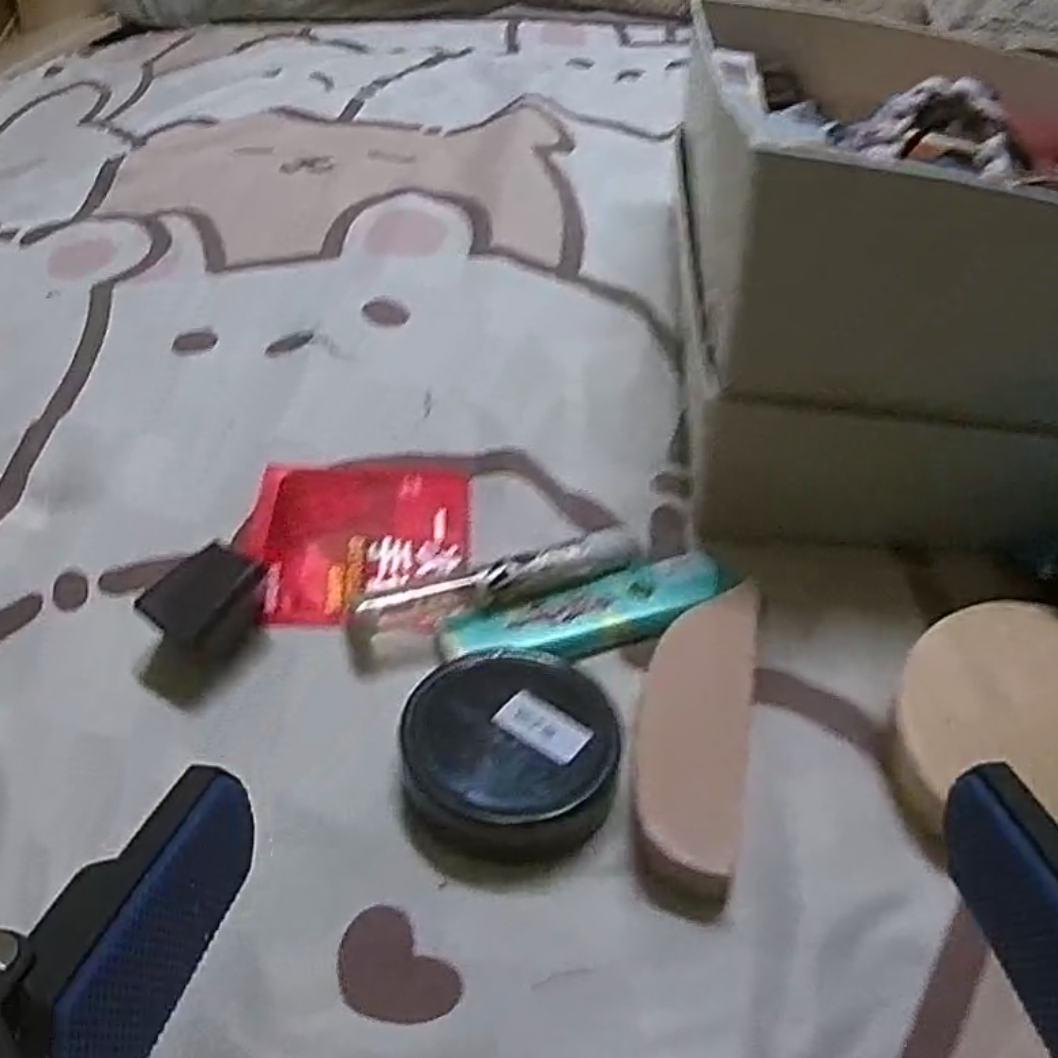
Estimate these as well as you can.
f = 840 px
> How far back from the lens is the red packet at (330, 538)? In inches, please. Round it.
9 inches
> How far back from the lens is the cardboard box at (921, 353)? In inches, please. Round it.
8 inches
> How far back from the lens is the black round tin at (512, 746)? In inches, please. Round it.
7 inches
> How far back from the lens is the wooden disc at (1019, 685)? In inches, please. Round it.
7 inches
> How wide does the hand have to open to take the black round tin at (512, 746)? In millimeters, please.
46 millimeters
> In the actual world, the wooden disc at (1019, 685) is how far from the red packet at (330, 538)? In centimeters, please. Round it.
19 centimeters
